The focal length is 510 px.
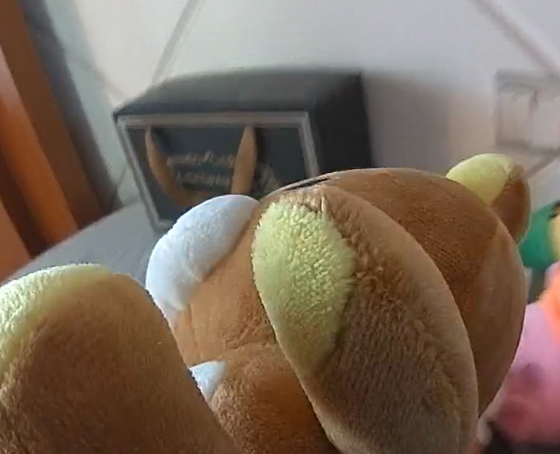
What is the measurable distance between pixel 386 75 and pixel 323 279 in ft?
1.663

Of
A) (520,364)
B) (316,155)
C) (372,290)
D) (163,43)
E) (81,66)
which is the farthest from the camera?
(81,66)

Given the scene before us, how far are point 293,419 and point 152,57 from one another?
0.662m

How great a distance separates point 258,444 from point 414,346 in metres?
0.029

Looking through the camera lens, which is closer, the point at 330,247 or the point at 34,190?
the point at 330,247

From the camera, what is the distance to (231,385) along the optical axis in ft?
0.268

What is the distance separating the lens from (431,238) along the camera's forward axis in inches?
3.77

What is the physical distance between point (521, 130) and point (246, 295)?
1.538 feet

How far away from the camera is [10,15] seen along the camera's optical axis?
2.034ft

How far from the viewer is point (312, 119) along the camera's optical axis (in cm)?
45.9

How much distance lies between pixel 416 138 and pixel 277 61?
18.2cm

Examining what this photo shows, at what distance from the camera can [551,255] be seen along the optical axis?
376 mm

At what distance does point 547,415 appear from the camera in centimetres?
27.4

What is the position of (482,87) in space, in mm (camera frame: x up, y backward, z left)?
(150, -482, -206)

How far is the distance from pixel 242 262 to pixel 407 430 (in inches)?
2.04

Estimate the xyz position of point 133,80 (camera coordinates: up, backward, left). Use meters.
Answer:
(0.218, -0.695, 0.206)

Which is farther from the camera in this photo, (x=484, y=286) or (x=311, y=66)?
(x=311, y=66)

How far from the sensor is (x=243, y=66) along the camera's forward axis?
605 millimetres

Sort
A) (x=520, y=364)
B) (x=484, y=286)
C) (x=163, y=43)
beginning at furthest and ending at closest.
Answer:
1. (x=163, y=43)
2. (x=520, y=364)
3. (x=484, y=286)

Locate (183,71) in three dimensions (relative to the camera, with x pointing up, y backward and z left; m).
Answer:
(0.212, -0.648, 0.124)

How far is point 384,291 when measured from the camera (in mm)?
62

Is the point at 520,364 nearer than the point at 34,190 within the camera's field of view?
Yes

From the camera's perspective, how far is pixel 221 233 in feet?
0.368
